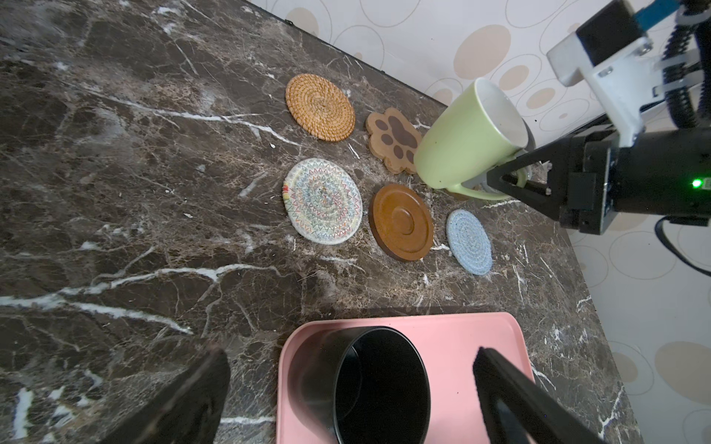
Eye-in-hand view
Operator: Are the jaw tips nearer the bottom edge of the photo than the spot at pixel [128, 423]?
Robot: no
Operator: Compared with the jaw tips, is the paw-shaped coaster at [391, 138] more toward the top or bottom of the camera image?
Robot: top
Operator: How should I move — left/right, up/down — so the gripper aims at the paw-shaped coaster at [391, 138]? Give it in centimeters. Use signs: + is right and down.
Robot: [+6.8, -2.0]
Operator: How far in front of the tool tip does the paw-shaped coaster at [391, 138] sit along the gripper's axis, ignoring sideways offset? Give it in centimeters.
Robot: 36.2
